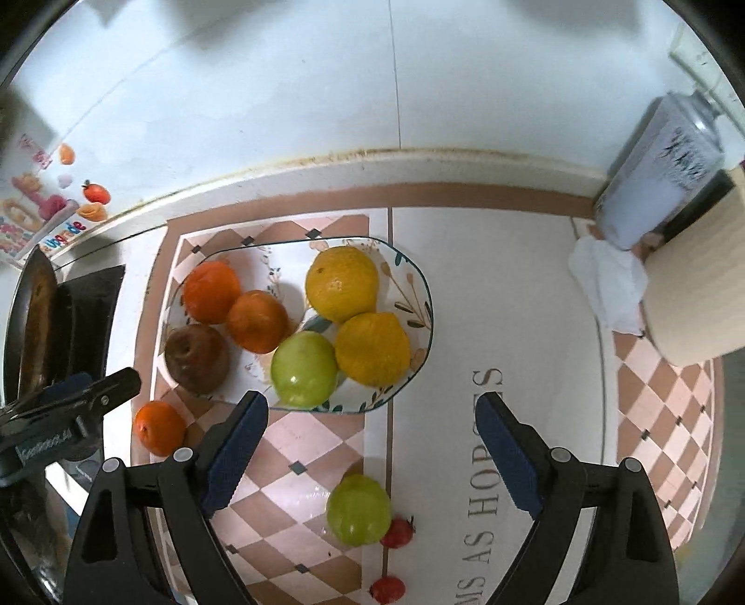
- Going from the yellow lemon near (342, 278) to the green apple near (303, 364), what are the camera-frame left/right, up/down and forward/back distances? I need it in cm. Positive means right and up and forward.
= [-2.7, -6.2, -1.3]
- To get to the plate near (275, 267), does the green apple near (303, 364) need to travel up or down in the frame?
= up
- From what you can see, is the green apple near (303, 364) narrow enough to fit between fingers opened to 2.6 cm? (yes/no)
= No.
